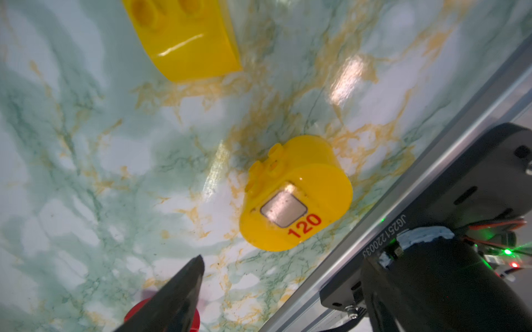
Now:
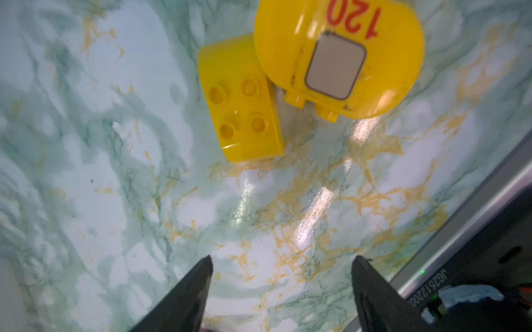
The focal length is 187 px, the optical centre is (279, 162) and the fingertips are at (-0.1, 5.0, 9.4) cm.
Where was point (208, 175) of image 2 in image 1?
[135, 103]
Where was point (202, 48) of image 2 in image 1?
out of view
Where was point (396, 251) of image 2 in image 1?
[360, 198]
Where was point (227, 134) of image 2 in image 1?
[146, 20]
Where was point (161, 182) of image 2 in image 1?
[68, 112]
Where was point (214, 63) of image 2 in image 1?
out of view
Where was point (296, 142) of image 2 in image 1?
[250, 57]
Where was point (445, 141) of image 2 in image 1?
[423, 67]
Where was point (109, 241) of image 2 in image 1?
[8, 197]
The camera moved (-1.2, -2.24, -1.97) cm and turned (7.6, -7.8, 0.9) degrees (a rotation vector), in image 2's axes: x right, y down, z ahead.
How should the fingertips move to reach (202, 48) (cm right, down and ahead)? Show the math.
Same point in image 1: out of view, so can't triangulate
Depth ≈ 9.1 cm
Right of the camera ≈ -3.8 cm
Down from the camera ≈ -5.2 cm
From the fingertips = (right, down, depth) - fingertips = (-3.8, -5.2, 9.1) - (-0.1, 5.0, 9.4) = (-3.7, -10.2, -0.3) cm
Is that point where the fingertips would close? no
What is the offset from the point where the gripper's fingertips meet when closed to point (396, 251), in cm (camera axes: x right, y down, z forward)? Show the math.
Same point in image 1: (360, 198)
Lens distortion: small, but non-square pixels can throw off triangulation
Depth ≈ 13.7 cm
Right of the camera ≈ 8.5 cm
Down from the camera ≈ 6.2 cm
From the fingertips = (right, down, depth) - fingertips = (8.5, 6.2, 13.7) - (-0.1, 5.0, 9.4) = (8.6, 1.2, 4.3) cm
Is that point where the fingertips would close? no
